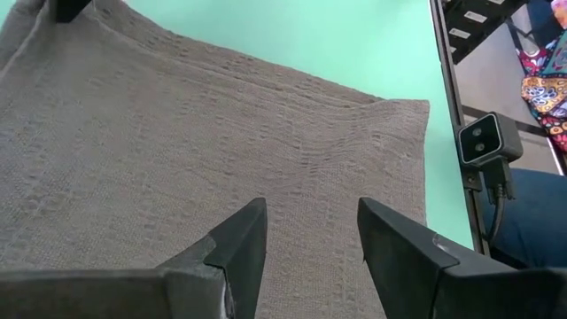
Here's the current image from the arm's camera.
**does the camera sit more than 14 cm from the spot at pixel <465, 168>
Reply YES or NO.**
YES

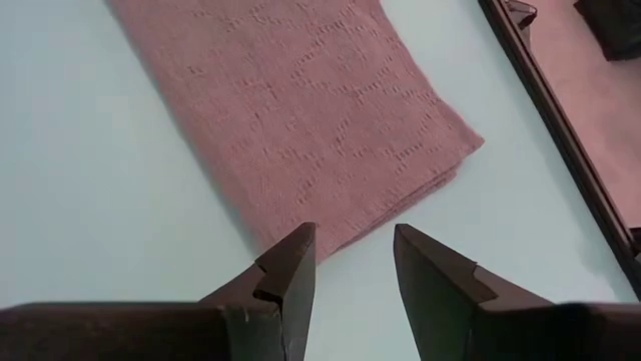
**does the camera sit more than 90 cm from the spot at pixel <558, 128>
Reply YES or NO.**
NO

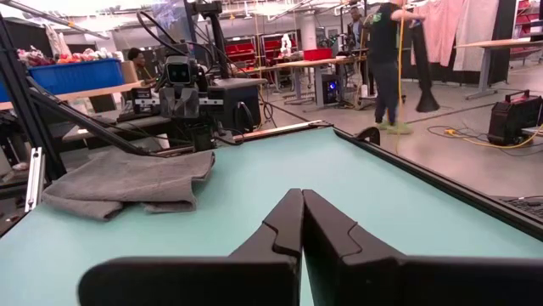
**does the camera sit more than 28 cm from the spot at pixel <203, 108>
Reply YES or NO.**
YES

